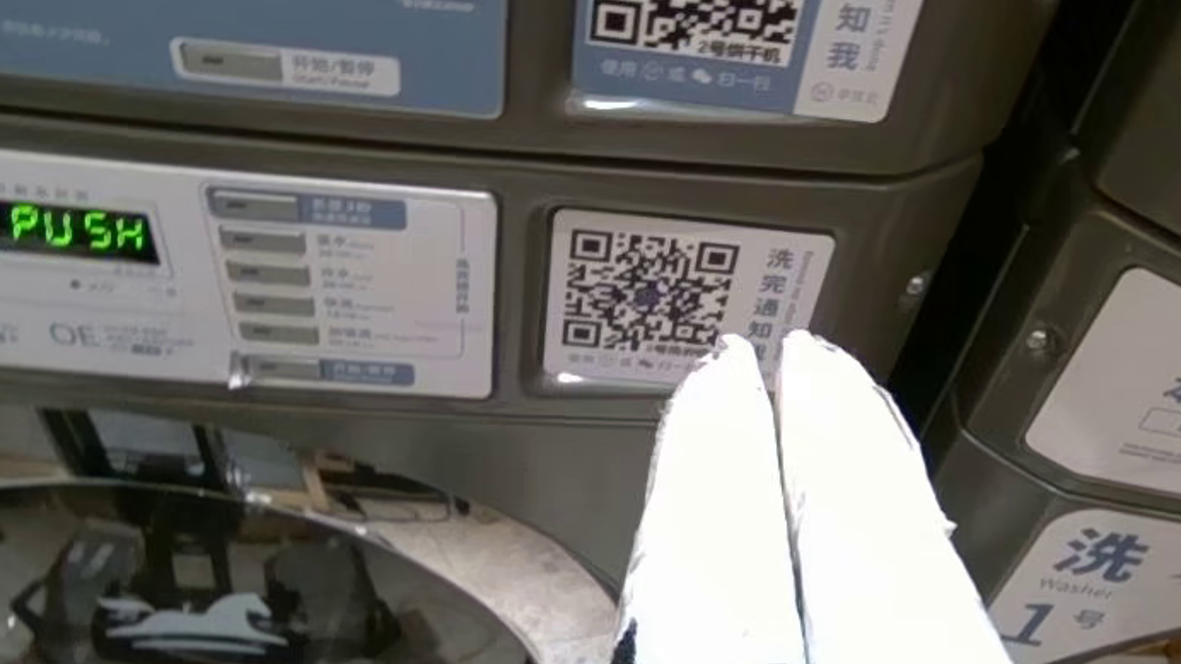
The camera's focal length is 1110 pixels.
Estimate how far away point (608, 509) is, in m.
0.517
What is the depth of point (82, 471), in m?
0.493
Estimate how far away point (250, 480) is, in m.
0.500
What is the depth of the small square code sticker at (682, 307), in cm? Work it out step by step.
True size: about 9.9 cm
Edges: (549, 296), (811, 318)
Apparent size = sqrt((811 - 549)^2 + (318 - 296)^2) = 263 px
Distance from the camera = focal length * true size / apparent size = 1110 * 9.9 / 263 = 41.8 cm
